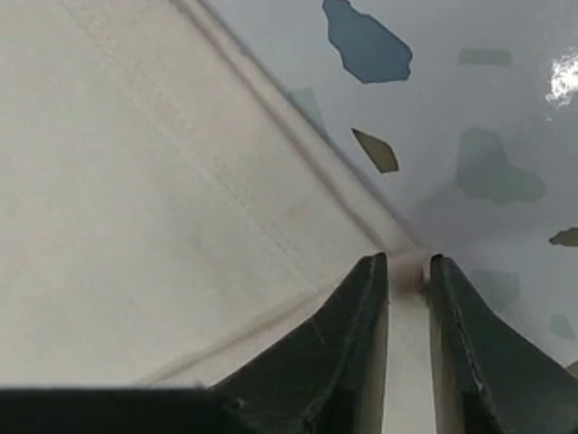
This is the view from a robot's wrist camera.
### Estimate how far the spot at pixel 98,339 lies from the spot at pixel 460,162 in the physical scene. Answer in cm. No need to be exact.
Around 10 cm

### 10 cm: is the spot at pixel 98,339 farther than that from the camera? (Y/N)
Y

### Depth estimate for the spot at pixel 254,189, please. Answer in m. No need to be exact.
Around 0.16 m

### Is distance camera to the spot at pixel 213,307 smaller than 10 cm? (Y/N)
N

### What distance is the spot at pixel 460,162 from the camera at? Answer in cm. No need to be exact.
Around 15 cm

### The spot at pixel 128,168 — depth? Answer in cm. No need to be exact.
Around 17 cm

